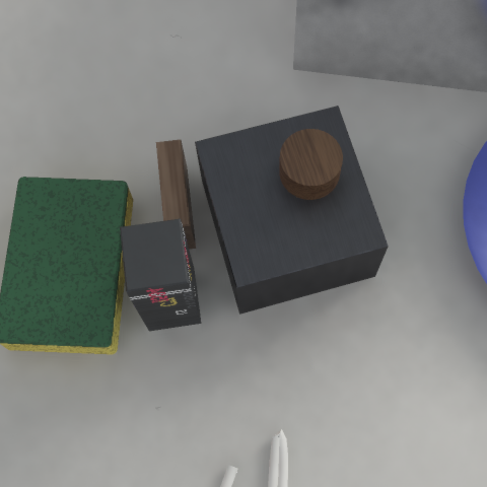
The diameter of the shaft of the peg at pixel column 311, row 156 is 0.033 m.
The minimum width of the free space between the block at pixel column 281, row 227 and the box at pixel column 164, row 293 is 0.019 m.
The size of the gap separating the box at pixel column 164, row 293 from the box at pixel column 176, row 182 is 0.012 m.
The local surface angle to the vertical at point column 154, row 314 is 0°.
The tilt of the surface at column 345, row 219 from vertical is 90°.
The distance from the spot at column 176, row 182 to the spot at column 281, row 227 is 0.070 m.
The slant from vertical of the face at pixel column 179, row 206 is 90°.
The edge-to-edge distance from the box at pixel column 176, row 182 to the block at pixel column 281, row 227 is 0.008 m.
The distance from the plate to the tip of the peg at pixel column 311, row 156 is 0.019 m.
